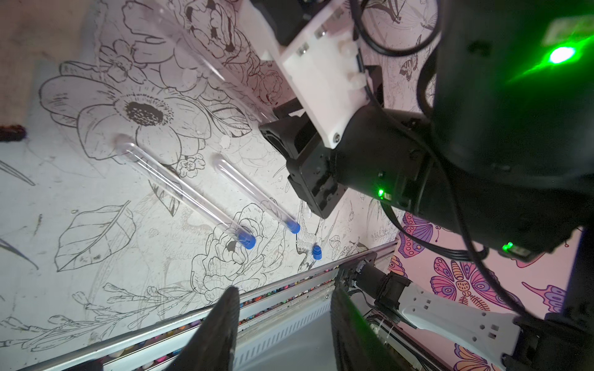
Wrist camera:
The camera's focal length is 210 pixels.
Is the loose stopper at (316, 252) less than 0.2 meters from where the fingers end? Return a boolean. False
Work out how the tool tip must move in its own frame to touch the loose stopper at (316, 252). Right: 0.051 meters, down: 0.179 meters, forward: 0.210 meters
